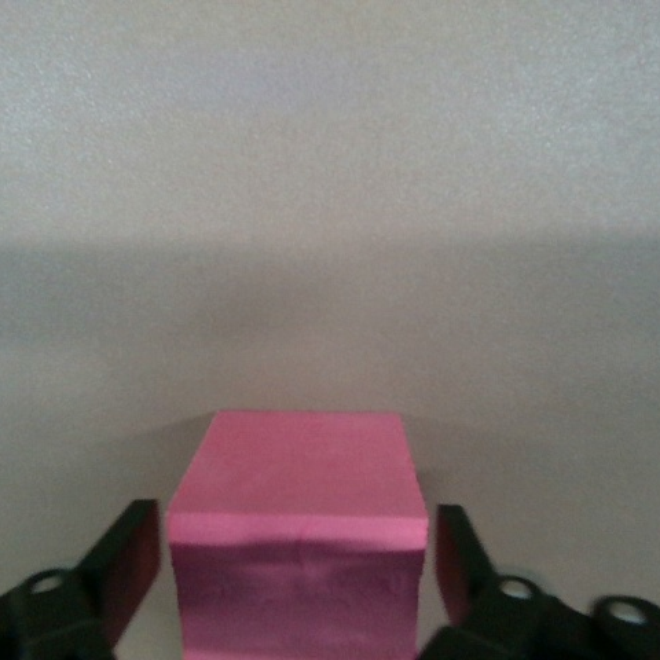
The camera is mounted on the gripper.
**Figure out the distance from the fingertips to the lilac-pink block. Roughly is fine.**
Roughly 51 millimeters.

